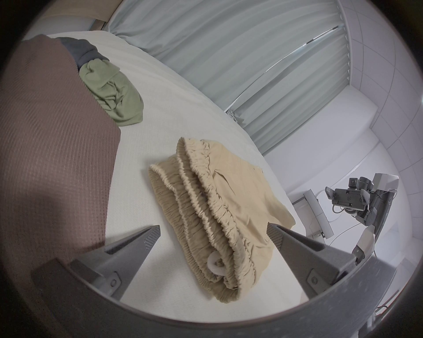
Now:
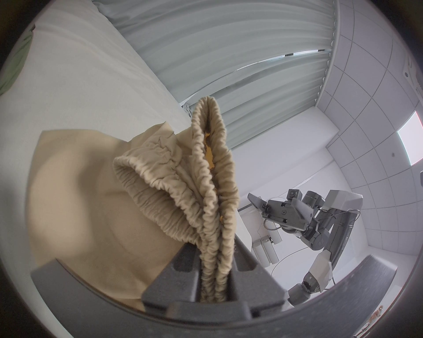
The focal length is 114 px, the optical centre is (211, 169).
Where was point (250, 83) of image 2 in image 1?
[283, 79]
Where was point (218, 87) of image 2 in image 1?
[256, 89]
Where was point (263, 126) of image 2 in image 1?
[304, 116]
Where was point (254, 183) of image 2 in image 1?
[303, 176]
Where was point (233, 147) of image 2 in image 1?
[279, 141]
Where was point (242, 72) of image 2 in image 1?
[273, 70]
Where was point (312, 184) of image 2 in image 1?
[362, 171]
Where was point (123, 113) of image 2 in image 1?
[216, 134]
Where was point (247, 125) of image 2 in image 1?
[288, 118]
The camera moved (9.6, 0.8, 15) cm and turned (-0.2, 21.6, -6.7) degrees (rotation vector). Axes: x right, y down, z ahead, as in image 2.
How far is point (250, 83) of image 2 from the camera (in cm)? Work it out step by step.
Same point in image 1: (283, 79)
Lens distortion: too large to triangulate
Estimated depth ≈ 108.8 cm
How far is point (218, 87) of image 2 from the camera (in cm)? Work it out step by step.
Same point in image 1: (256, 89)
Lens distortion: too large to triangulate
Estimated depth ≈ 107.7 cm
